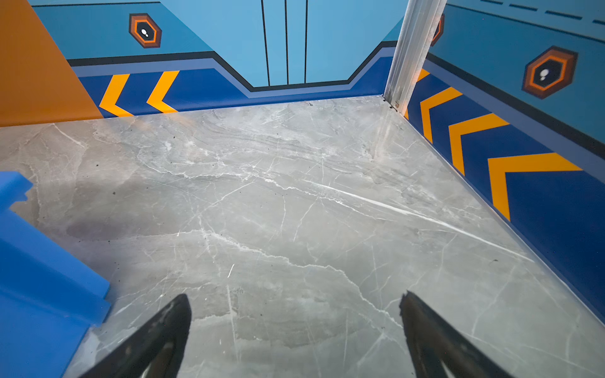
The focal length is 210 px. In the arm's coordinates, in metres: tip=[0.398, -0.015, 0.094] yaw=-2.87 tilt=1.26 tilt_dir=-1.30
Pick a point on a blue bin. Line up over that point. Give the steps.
Blue bin: at (53, 293)
Spot straight below the gripper: (295, 345)
Gap right in the image ~ -0.146 m
Gap up in the image ~ 0.018 m
Image right, in the arm's axes = (cos(yaw), sin(yaw)) = (cos(-2.87), sin(-2.87)) = (-0.963, -0.268)
Image up, in the arm's axes = (-sin(yaw), cos(yaw)) = (0.268, -0.963)
Move = gap right * image right + gap up * image up = -0.146 * (-0.963, -0.268) + 0.018 * (0.268, -0.963) = (0.145, 0.022) m
Target = tip + move = (0.398, -0.015) + (0.145, 0.022) = (0.543, 0.007) m
Distance to move = sqrt(0.145**2 + 0.022**2) = 0.147 m
Lined up to begin with (within 0.02 m)? 0.147 >= 0.02, so no
